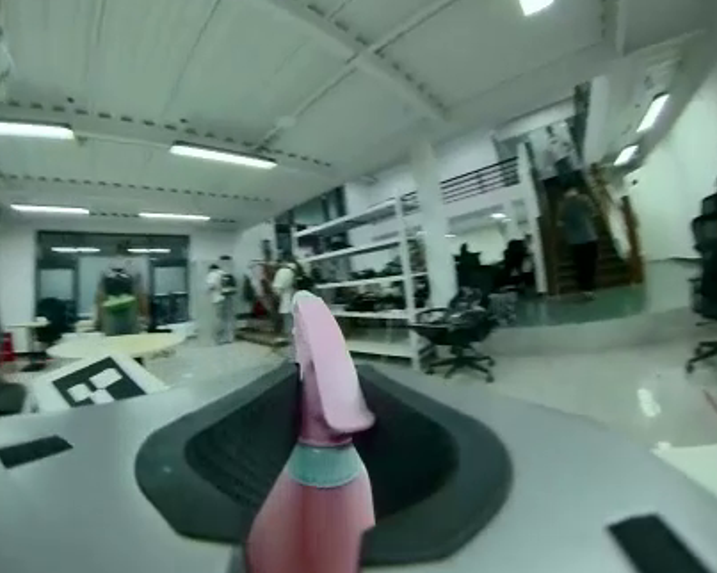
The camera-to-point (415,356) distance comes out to 9.9 feet.
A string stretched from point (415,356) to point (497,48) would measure 10.4 feet.
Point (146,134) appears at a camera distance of 6.2 feet.
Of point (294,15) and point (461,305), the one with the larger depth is point (461,305).
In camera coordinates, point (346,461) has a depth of 0.3 feet.
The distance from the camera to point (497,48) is 5.7 feet.
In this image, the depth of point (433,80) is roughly 7.1 feet.
